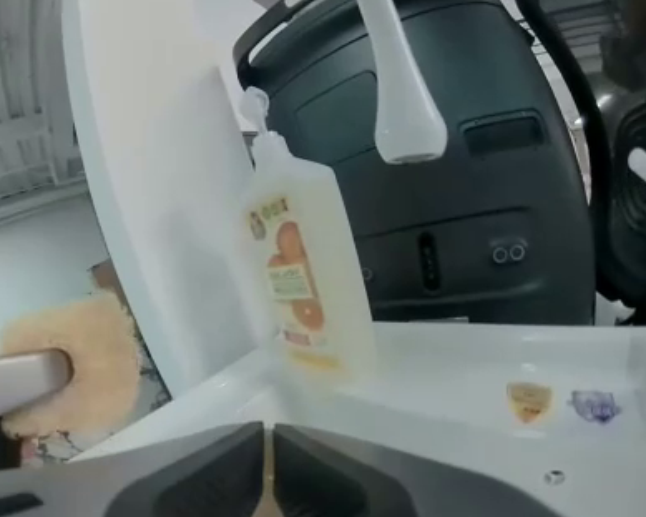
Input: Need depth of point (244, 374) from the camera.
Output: 0.28 m
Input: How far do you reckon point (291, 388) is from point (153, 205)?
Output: 0.29 m
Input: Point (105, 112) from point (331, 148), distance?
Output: 0.34 m
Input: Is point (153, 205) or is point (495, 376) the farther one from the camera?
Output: Point (153, 205)
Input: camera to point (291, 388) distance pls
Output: 0.26 m
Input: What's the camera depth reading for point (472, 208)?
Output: 0.35 m
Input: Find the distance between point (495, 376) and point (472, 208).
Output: 0.24 m
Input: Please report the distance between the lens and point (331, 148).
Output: 0.42 m
